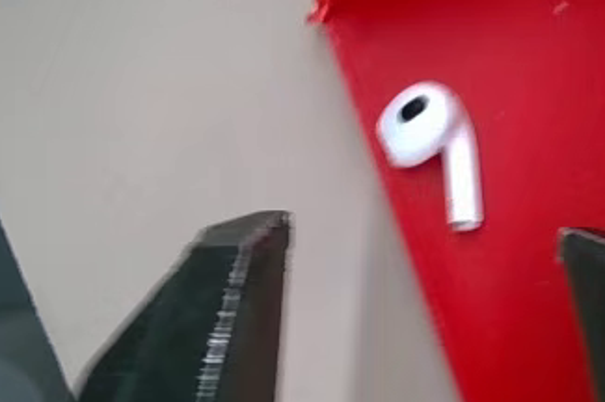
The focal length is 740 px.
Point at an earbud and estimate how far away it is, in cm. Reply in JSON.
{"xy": [425, 123], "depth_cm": 15.0}
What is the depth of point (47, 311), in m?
0.154
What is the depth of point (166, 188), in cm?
15.5
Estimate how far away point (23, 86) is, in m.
0.160
